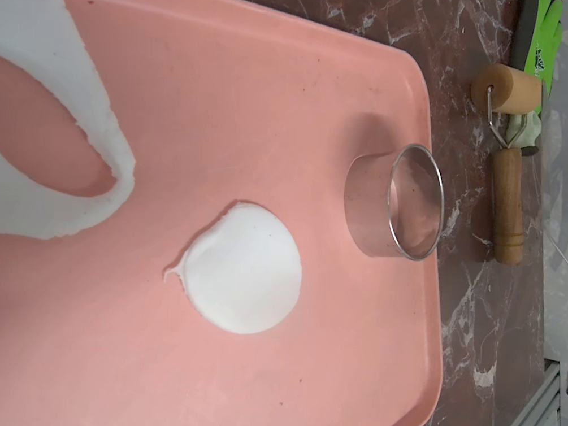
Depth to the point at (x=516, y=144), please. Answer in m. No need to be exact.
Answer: 0.42 metres
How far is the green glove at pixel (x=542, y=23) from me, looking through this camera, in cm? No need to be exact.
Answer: 47 centimetres
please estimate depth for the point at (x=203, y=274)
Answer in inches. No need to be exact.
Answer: 7 inches
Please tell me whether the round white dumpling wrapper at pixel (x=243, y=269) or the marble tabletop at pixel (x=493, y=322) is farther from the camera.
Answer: The marble tabletop
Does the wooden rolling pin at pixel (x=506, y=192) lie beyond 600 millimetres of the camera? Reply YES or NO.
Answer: NO
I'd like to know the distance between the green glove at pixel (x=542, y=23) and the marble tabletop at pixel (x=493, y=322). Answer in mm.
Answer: 344 millimetres
